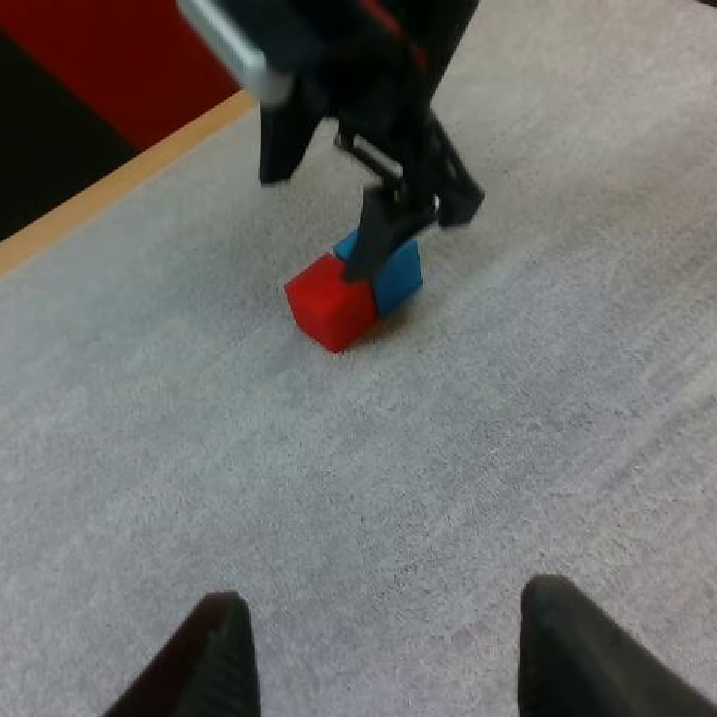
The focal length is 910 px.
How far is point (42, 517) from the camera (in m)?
0.530
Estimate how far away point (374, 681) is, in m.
0.434
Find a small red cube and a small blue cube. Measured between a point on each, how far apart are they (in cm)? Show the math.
Small red cube: pixel (332, 309), depth ~ 54.0 cm
Small blue cube: pixel (399, 277), depth ~ 56.8 cm
Gap in the image plane ~ 4.7 cm
Depth gap = 56.8 - 54.0 = 2.8 cm
Total distance = sqrt(gap in the image plane**2 + depth gap**2) = sqrt(4.7**2 + 2.8**2) = 5.5 cm
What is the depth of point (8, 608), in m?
0.495
